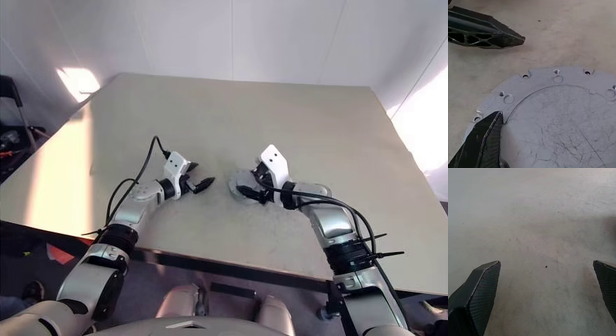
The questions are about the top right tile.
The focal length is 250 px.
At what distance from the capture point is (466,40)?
0.533 ft

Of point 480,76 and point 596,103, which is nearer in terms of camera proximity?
point 596,103

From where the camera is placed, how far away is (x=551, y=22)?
20.4 cm

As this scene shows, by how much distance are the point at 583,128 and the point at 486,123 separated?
0.040 meters

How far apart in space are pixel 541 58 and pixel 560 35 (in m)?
0.030

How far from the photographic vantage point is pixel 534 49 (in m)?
0.186

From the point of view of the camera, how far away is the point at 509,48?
187 millimetres

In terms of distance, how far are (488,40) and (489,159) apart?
96 mm

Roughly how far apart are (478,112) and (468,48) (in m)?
0.090

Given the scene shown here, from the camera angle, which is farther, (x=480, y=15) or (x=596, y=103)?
(x=480, y=15)

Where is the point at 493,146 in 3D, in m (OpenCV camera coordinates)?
(-0.014, 0.023, 0.092)

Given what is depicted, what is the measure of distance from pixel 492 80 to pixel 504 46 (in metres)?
0.025

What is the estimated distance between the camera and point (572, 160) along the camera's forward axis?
0.095 meters

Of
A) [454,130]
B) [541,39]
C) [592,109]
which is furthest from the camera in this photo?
[541,39]

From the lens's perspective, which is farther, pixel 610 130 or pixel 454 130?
pixel 454 130

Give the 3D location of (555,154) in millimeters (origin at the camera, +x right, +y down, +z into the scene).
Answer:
(9, 28, 96)

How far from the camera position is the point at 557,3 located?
0.719 ft

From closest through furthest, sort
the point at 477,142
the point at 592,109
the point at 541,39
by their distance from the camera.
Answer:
the point at 477,142, the point at 592,109, the point at 541,39

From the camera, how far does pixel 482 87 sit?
16.6cm

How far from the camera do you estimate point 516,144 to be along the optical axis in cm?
10.1

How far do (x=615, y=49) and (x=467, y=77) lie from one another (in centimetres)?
11.0

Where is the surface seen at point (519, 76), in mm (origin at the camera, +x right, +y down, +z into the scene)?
(-6, -4, 125)

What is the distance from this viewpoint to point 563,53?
0.598 ft
